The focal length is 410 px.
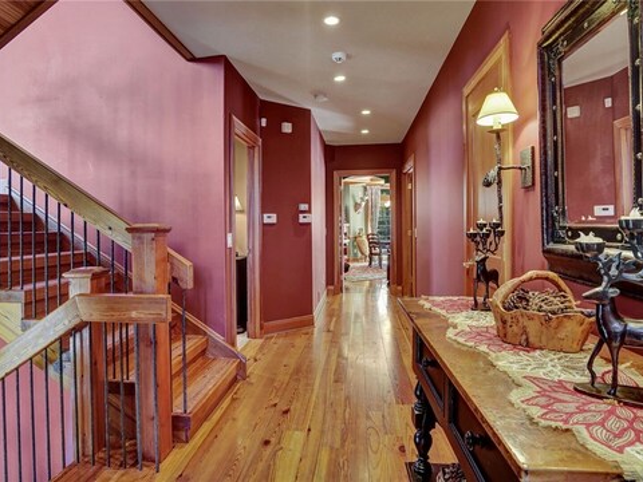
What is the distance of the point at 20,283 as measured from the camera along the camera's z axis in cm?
262

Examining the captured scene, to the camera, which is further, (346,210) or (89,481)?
(346,210)

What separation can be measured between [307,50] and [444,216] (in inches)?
74.8

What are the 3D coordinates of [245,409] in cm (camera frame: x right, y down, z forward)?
(-51, 112, 272)

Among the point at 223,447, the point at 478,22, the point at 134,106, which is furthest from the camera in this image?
the point at 134,106

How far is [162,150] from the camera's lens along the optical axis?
3.46m

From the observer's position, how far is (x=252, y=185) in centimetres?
451

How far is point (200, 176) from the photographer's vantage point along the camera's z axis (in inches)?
135

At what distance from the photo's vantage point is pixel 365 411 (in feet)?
8.82

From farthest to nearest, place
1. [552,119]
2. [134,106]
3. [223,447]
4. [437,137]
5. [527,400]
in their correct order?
1. [437,137]
2. [134,106]
3. [223,447]
4. [552,119]
5. [527,400]

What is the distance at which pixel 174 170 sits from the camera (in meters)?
3.45

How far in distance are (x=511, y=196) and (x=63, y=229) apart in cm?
373

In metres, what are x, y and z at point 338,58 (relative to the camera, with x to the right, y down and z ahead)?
(0.13, -1.57, 3.57)

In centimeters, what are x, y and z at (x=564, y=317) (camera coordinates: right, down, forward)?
(62, 20, 112)

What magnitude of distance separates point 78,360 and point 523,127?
2469mm

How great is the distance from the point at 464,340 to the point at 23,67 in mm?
4541

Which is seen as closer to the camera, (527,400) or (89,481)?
(527,400)

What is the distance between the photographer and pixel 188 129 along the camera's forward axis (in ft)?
11.3

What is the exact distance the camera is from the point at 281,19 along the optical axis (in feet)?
9.51

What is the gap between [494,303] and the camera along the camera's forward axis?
1.26 metres

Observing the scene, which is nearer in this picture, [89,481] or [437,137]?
[89,481]

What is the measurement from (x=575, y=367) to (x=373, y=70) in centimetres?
350

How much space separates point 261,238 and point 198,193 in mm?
1262
